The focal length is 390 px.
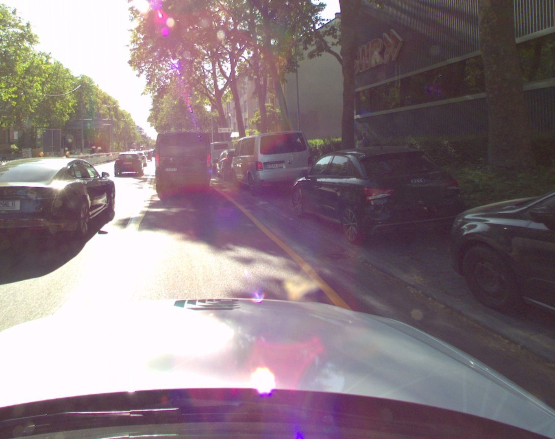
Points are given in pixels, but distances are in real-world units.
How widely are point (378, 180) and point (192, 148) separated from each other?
8.61 metres

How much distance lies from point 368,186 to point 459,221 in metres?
1.87

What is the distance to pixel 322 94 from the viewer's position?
46363 millimetres

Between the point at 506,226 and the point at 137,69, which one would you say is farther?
the point at 137,69

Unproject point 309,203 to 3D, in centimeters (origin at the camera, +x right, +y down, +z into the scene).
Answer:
(55, -33, 797)

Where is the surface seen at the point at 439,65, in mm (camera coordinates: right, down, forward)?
(7326, -7073, 19084)

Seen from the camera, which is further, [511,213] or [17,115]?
[17,115]

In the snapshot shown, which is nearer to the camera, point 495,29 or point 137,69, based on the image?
point 495,29

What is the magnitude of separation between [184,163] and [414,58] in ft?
46.0

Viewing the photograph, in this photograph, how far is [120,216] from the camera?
353 inches

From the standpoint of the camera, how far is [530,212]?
3557 millimetres

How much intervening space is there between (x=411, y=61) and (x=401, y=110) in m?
2.53

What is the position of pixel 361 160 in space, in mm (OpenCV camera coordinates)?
(1260, -935, 6484)

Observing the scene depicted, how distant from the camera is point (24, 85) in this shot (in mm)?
34057

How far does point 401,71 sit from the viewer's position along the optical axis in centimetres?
2182

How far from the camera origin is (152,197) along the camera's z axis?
12180mm

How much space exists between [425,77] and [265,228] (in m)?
16.0

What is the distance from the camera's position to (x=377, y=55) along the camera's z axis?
76.3 feet

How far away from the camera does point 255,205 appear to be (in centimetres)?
1085

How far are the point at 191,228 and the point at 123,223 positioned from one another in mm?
1557

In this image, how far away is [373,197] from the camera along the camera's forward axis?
6104mm

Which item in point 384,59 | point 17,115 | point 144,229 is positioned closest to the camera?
point 144,229

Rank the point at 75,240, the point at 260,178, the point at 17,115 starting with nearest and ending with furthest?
1. the point at 75,240
2. the point at 260,178
3. the point at 17,115
